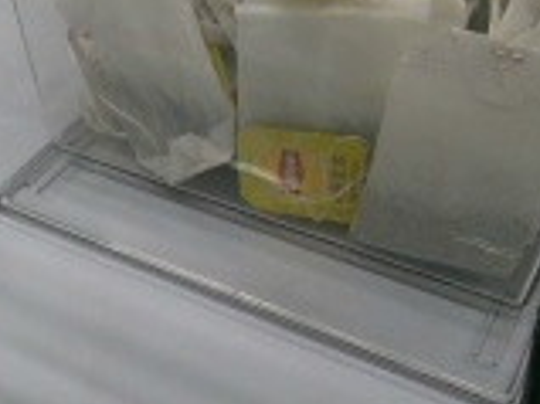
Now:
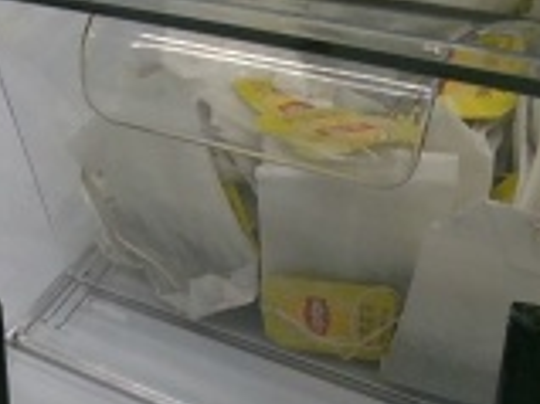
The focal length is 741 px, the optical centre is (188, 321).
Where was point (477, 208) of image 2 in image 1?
[443, 38]
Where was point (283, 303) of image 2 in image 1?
[258, 159]
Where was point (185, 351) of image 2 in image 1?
[164, 217]
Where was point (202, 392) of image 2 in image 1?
[178, 253]
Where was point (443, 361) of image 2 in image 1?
[409, 213]
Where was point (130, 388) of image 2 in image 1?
[109, 248]
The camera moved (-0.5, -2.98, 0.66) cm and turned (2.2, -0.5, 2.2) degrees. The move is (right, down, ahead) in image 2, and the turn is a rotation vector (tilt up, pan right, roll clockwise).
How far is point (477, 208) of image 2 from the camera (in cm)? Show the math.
In image 1: (443, 38)
Lens distortion: small
Without the rotation = (443, 38) rotated by (-2.2, 0.5, -2.2) degrees = (436, 60)
Parallax in y = 60 - 208 = -148 px
Pixels from centre = 60 - 321 = -261 px
Depth = (focal length * move down - pixels from centre * move ahead) / parallax = (741 * (-2.98) - (-261) * 0.66) / (-148) = (-2208.18 - (-172.26)) / (-148) = -2035.92 / (-148) = 13.8 cm
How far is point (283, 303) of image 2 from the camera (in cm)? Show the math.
In image 1: (258, 159)
Lens distortion: small
Without the rotation = (258, 159) rotated by (-2.2, 0.5, -2.2) degrees = (258, 186)
Parallax in y = 186 - 303 = -117 px
Pixels from centre = 186 - 321 = -135 px
Depth = (focal length * move down - pixels from centre * move ahead) / parallax = (741 * (-2.98) - (-135) * 0.66) / (-117) = (-2208.18 - (-89.1)) / (-117) = -2119.08 / (-117) = 18.1 cm
